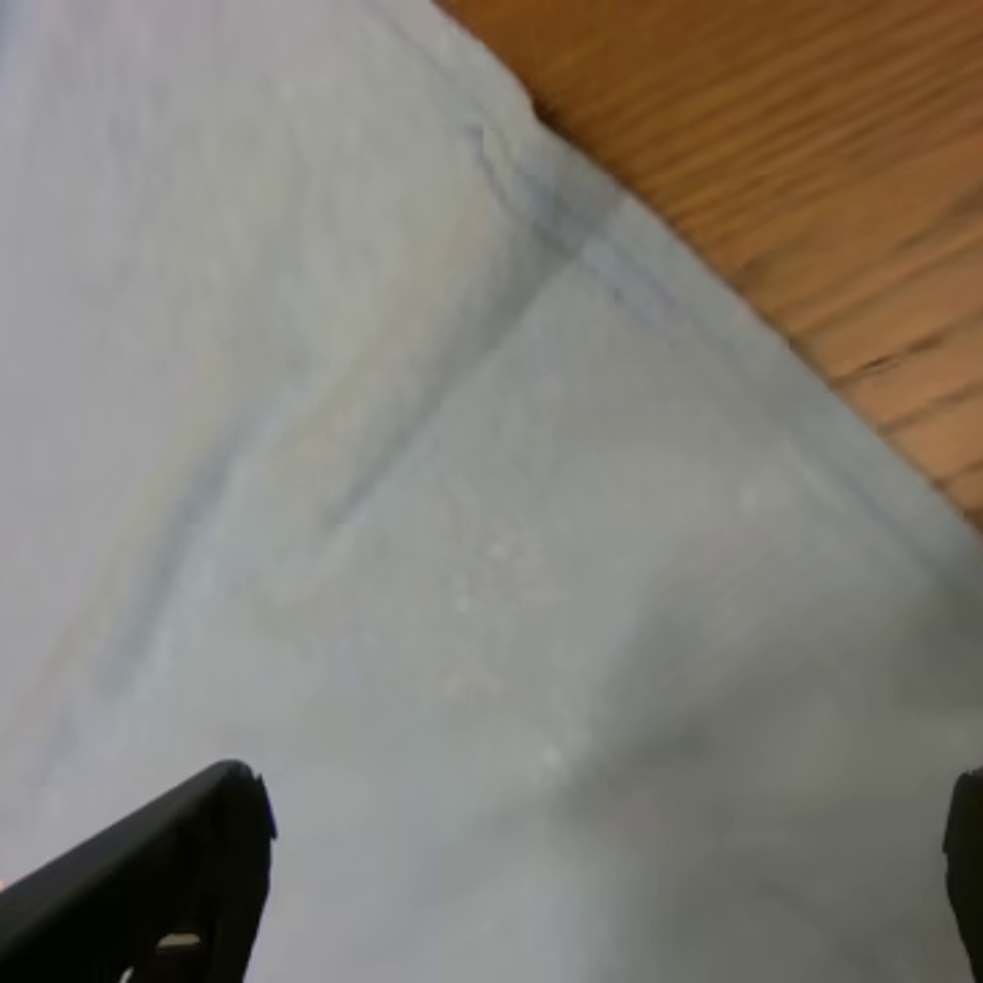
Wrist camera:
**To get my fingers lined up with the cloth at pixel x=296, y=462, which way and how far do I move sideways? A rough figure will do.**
7 cm left.

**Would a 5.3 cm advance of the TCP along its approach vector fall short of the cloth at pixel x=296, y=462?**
Yes

